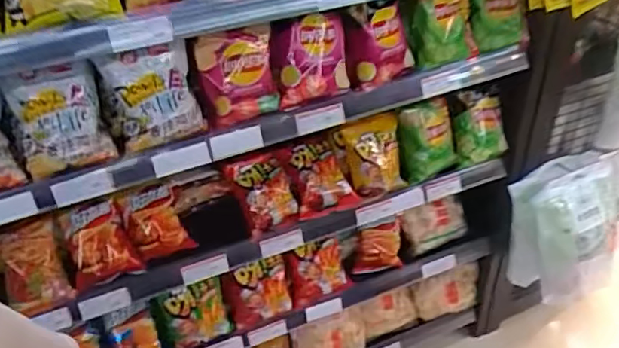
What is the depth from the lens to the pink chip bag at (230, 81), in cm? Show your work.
Edge pixels: (228, 30), (244, 121)
True size across the view ~ 17.6 cm
Apparent size = sqrt((244 - 228)**2 + (121 - 30)**2) = 92 px
Focal length ~ 560 px
Depth = focal length * true size / apparent size = 560 * 17.6 / 92 = 107.1 cm
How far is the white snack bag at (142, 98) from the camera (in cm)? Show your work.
Edge pixels: (134, 49), (160, 145)
True size across the view ~ 17.8 cm
Apparent size = sqrt((160 - 134)**2 + (145 - 49)**2) = 99 px
Depth = focal length * true size / apparent size = 560 * 17.8 / 99 = 100.7 cm
